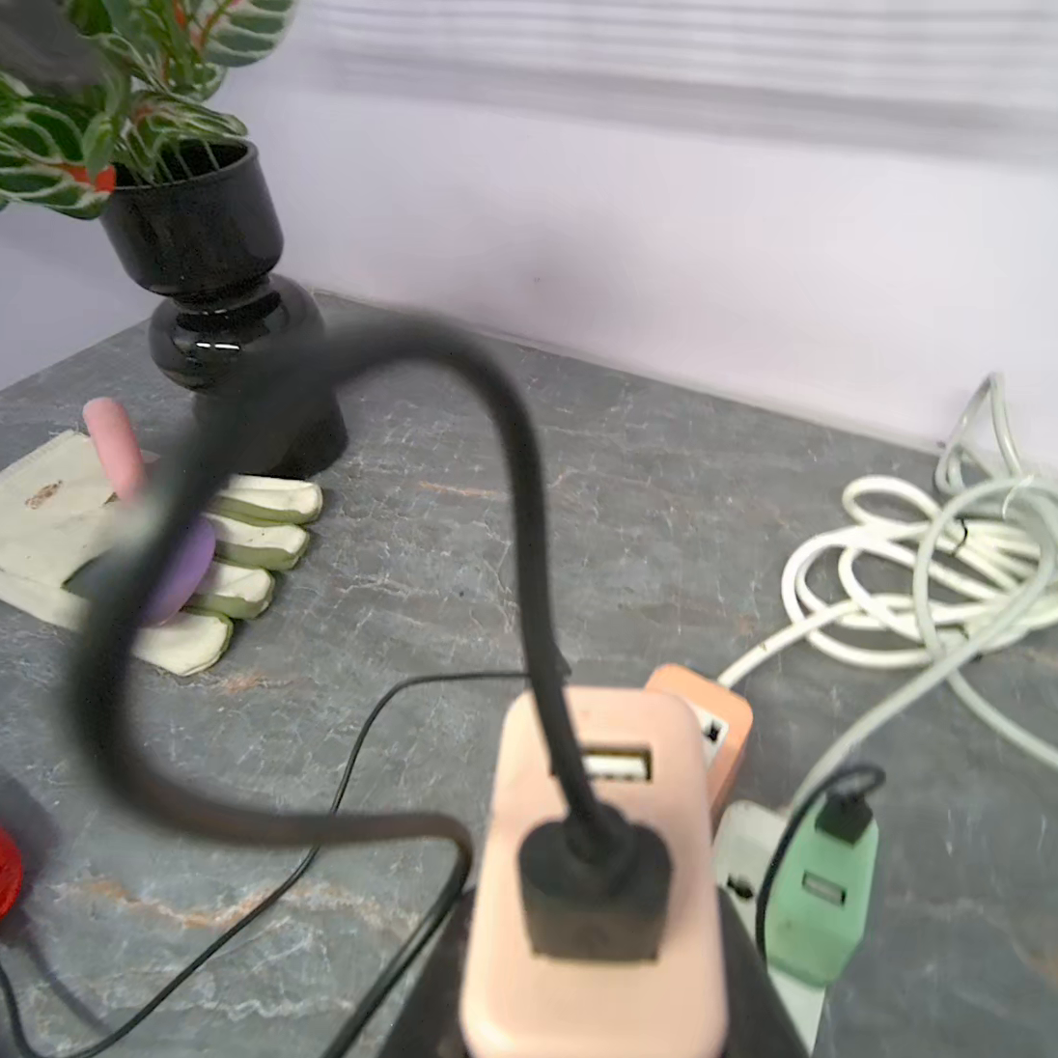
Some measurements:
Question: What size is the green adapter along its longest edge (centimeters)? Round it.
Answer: about 6 cm

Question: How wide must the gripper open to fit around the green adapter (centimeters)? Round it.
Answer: about 3 cm

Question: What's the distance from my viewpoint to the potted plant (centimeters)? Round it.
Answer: about 27 cm

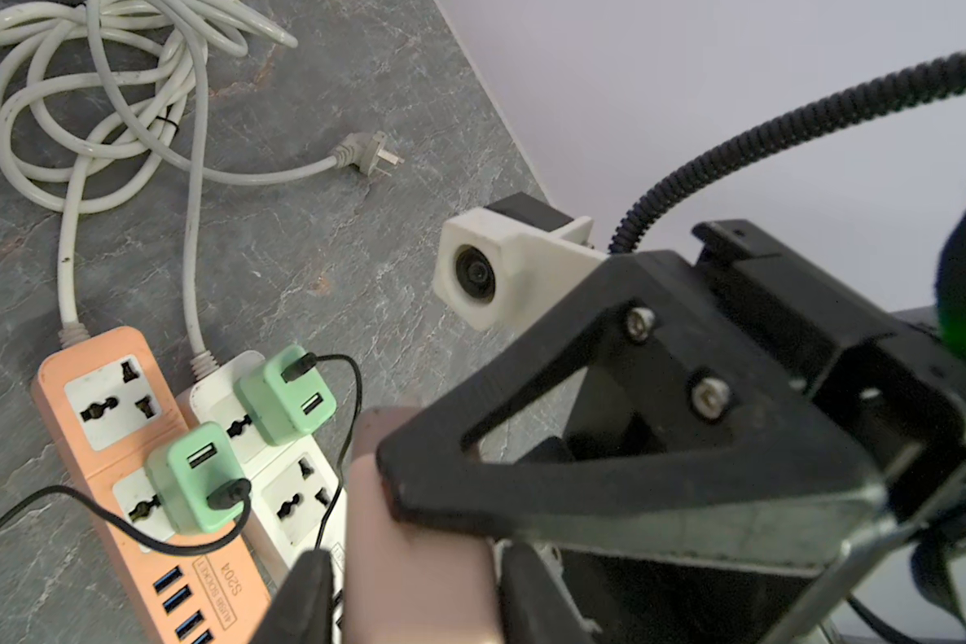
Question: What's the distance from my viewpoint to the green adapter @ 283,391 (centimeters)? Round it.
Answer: about 27 cm

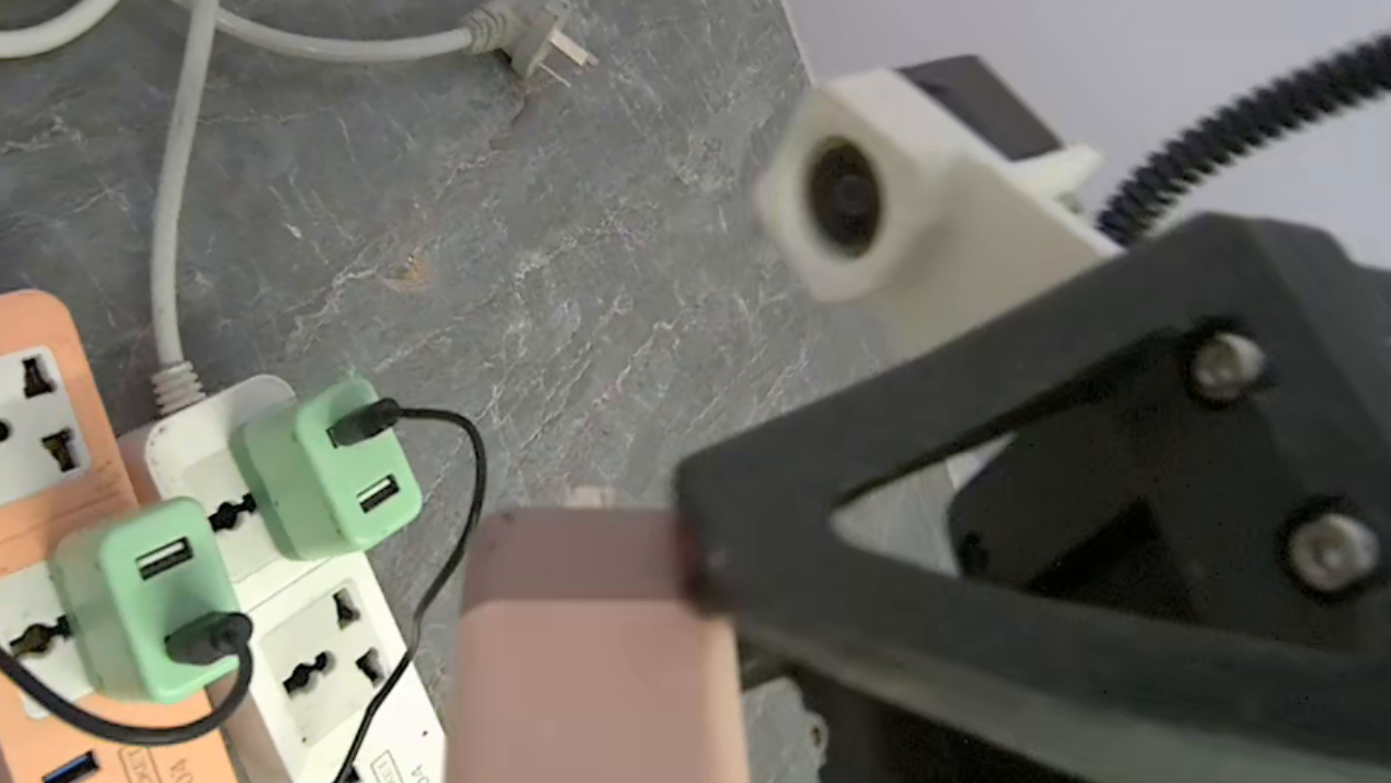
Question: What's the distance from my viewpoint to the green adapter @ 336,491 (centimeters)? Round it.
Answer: about 27 cm

